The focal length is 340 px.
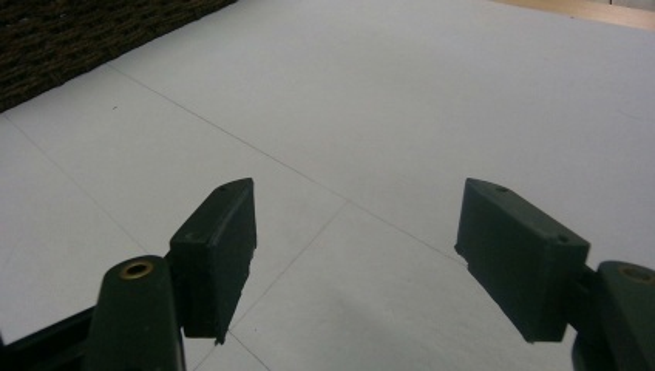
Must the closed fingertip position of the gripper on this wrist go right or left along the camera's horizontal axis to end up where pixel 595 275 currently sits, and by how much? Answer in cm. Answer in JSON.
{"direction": "right", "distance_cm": 4.3}

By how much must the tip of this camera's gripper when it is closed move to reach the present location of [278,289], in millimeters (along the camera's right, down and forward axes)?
(-32, 44, 50)

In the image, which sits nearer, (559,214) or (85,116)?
(559,214)

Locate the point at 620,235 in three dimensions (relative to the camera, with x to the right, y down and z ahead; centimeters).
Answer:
(14.8, 2.6, 16.8)

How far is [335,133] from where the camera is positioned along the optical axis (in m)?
0.233

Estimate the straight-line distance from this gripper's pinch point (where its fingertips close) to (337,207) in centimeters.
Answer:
8.0

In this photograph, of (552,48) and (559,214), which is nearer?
(559,214)

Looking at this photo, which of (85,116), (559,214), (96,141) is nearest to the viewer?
(559,214)

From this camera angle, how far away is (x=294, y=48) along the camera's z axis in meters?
0.313

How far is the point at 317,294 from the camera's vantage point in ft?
0.525

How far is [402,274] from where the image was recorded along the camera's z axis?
0.163 metres

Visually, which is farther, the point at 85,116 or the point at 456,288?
the point at 85,116

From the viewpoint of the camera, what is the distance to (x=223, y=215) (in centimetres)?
7.7

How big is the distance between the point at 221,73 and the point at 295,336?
234mm

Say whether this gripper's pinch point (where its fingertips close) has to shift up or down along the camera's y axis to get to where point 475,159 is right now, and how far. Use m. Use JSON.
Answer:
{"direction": "up", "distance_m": 0.022}

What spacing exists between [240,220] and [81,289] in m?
0.142

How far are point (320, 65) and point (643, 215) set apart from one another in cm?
23.8

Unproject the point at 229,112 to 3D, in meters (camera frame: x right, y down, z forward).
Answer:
(-0.075, -0.056, 0.258)

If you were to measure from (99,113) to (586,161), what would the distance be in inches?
13.74

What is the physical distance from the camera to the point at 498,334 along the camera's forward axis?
0.467ft

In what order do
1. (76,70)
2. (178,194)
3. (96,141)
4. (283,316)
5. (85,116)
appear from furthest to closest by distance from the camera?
1. (76,70)
2. (85,116)
3. (96,141)
4. (178,194)
5. (283,316)

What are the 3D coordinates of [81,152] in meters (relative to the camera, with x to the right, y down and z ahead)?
(-0.176, -0.023, 0.239)

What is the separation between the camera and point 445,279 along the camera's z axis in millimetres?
160

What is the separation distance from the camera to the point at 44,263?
182 millimetres

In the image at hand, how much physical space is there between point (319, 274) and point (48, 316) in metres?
0.133

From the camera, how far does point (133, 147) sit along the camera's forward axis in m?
0.239

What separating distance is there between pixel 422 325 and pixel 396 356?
1.8cm
